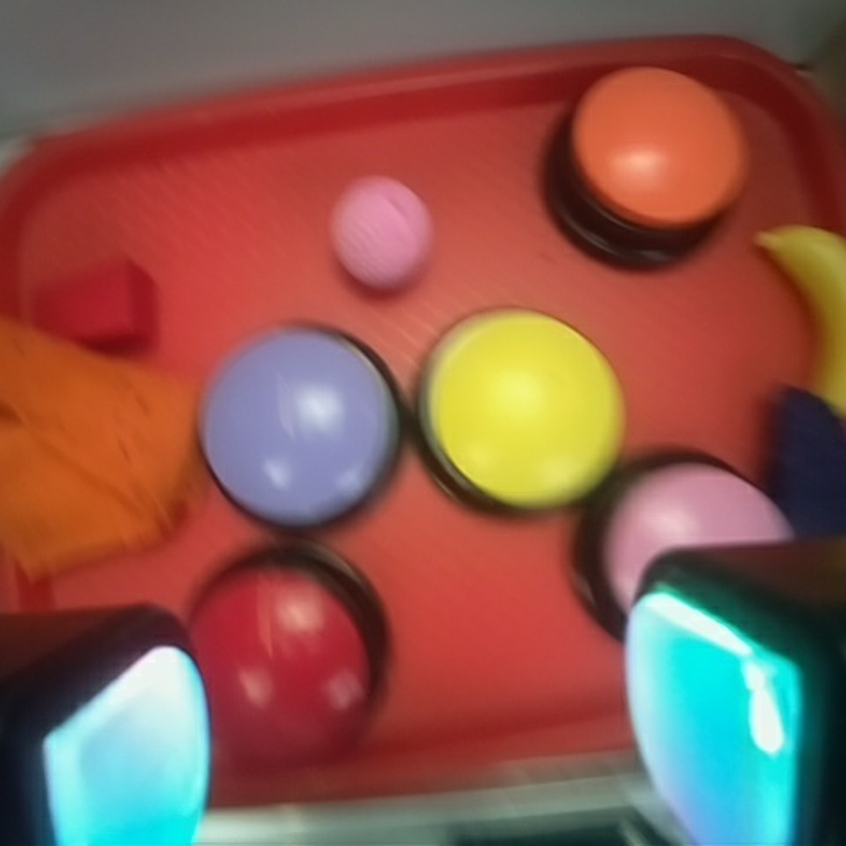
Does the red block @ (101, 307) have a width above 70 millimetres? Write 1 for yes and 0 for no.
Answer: 0
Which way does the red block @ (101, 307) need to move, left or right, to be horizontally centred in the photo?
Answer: right
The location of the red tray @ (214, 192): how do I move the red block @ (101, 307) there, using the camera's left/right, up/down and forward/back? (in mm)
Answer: right by 40 millimetres / up by 59 millimetres / forward by 24 millimetres
